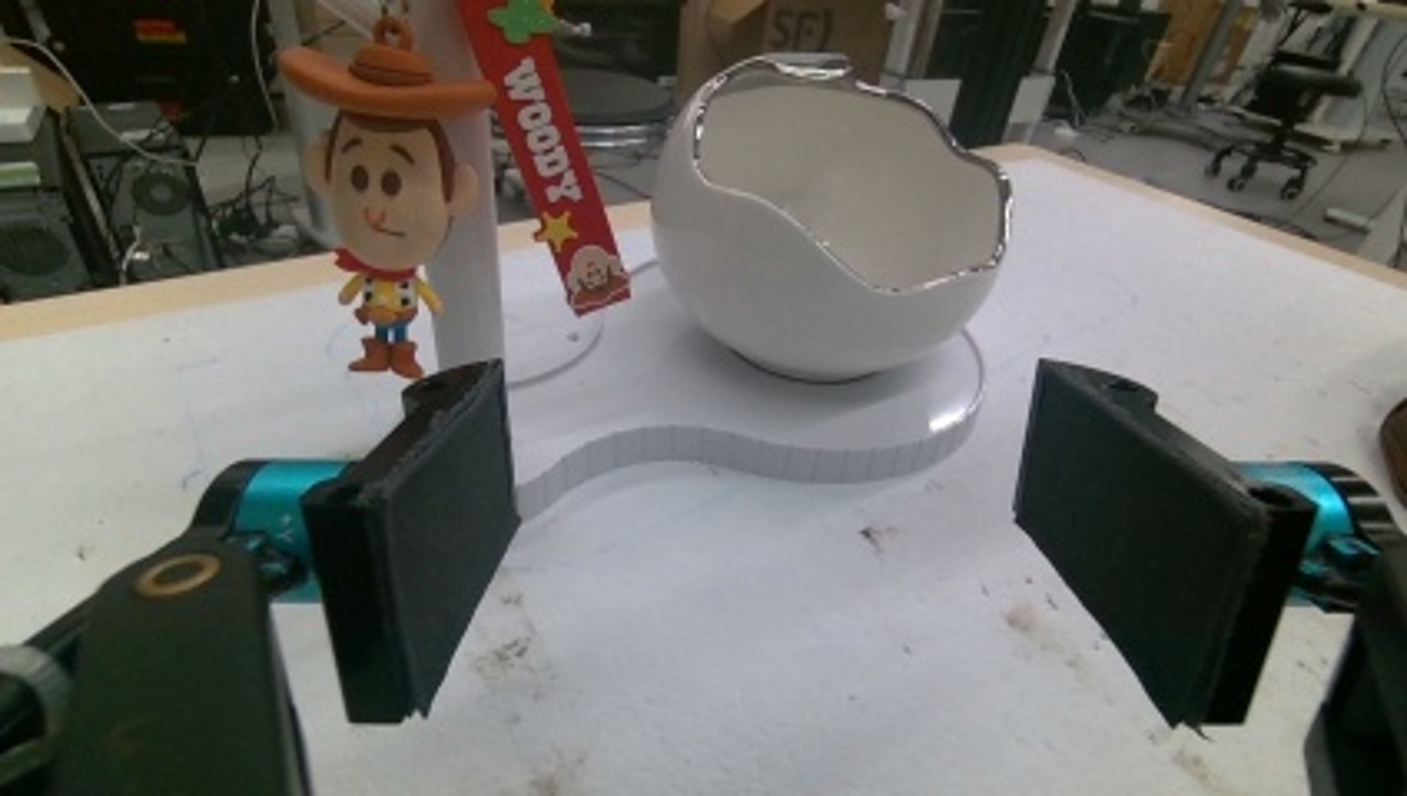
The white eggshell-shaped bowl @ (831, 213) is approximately 5.0in in width.
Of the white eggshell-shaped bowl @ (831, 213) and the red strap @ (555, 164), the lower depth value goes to the red strap.
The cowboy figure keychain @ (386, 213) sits 6.0in from the camera.
